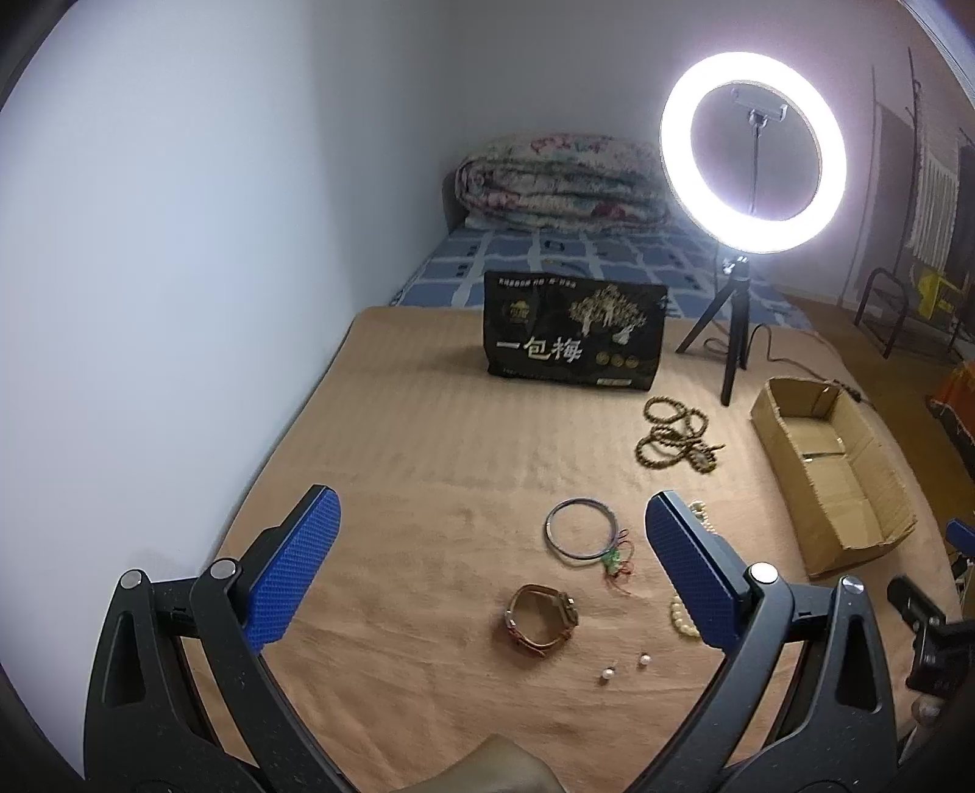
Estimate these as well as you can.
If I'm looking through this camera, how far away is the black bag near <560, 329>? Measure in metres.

0.478

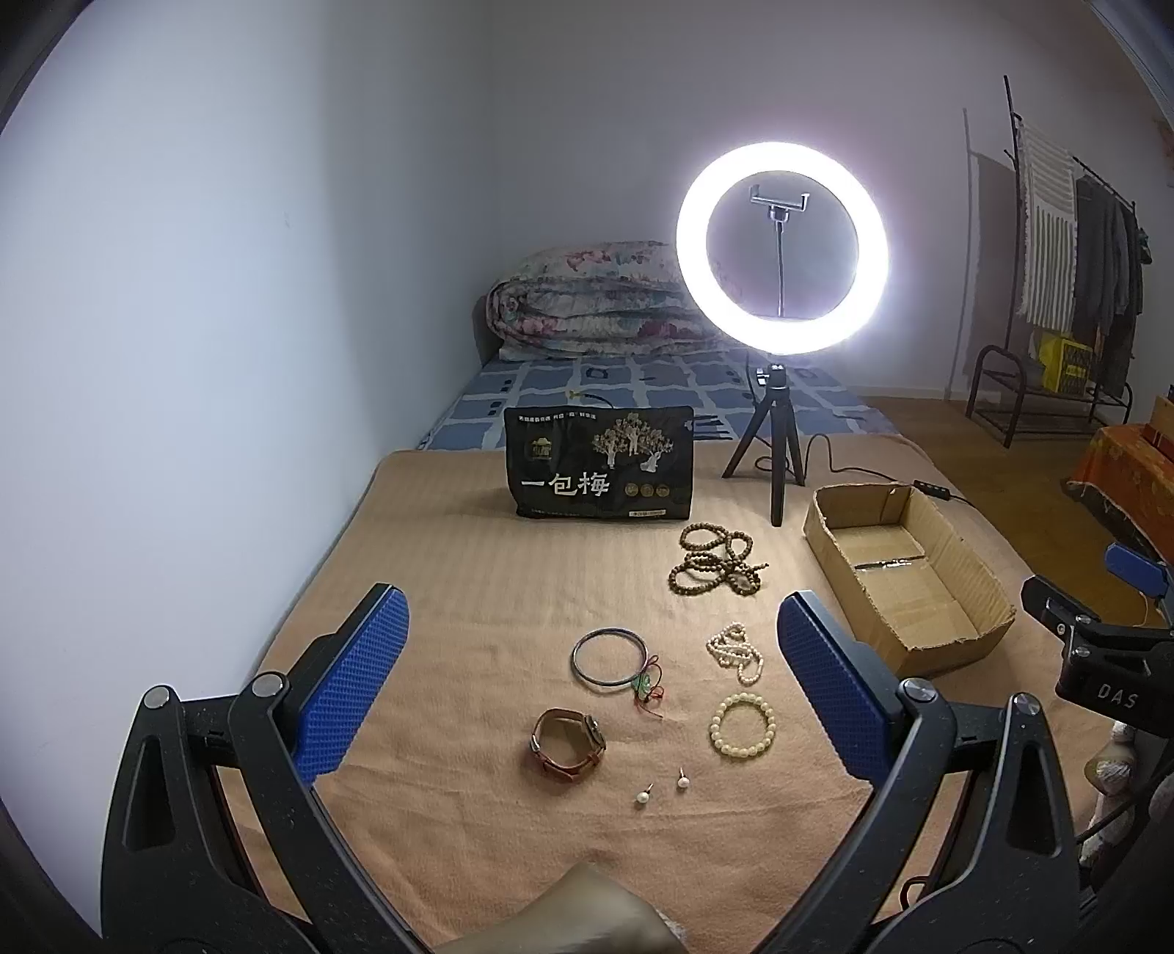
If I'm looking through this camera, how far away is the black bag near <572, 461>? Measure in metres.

0.571

